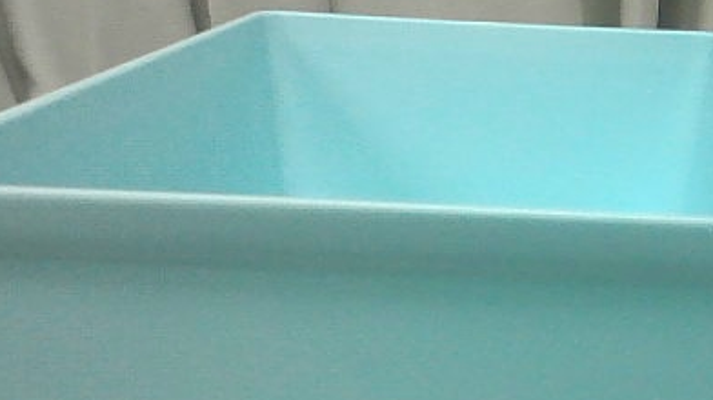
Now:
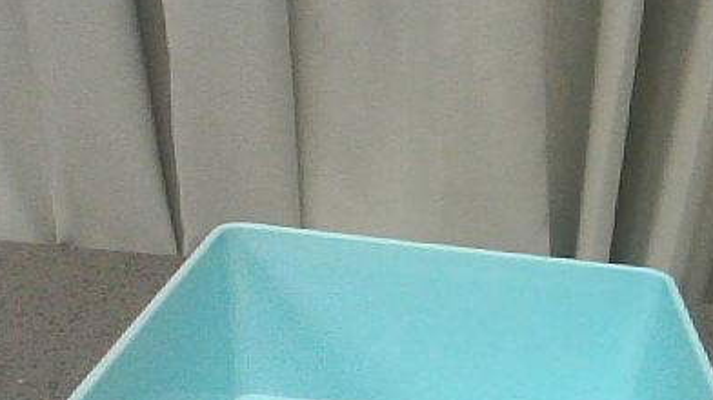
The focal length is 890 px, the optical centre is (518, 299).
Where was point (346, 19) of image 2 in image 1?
out of view
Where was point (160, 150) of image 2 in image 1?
[194, 8]
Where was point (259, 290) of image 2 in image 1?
[299, 82]
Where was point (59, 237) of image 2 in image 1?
hidden
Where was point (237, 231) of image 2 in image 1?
[273, 18]
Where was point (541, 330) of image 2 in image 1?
[588, 108]
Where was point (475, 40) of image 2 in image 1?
out of view
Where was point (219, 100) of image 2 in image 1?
out of view
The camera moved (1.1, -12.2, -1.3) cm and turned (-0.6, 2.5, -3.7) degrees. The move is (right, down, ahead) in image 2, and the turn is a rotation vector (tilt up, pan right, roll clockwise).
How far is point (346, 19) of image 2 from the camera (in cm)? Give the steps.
Match in image 1: out of view, so can't triangulate
Depth by eye ≈ 61.4 cm
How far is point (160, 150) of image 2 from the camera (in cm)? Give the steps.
Match in image 1: (194, 8)
Lens distortion: small
With the camera's turn undone = (194, 8) rotated by (0.6, -2.5, 3.7) degrees = (168, -29)
Shift in y = -29 - 150 = -179 px
Pixels from centre = -29 - 299 = -328 px
Depth = (focal length × move down - pixels from centre × move ahead) / shift = (890 × (-12.2) - (-328) × (-1.3)) / (-179) = (-10858 - 426.4) / (-179) = -11284.4 / (-179) = 63.0 cm
